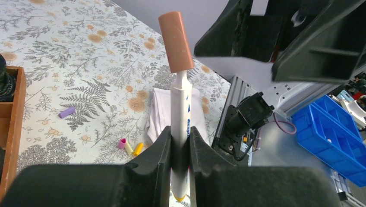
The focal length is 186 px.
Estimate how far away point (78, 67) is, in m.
0.477
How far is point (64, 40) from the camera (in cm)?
51.1
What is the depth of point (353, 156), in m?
0.784
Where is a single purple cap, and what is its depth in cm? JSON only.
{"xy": [67, 112], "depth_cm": 38.7}
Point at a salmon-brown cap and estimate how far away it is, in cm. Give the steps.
Pixel: (175, 41)
Edges: (168, 12), (183, 70)
Apparent size = √((183 − 168)² + (70 − 12)²) = 60 px
True size ≈ 3.0 cm
Distance = focal length × true size ÷ apparent size = 186 × 3.0 ÷ 60 = 9.3 cm
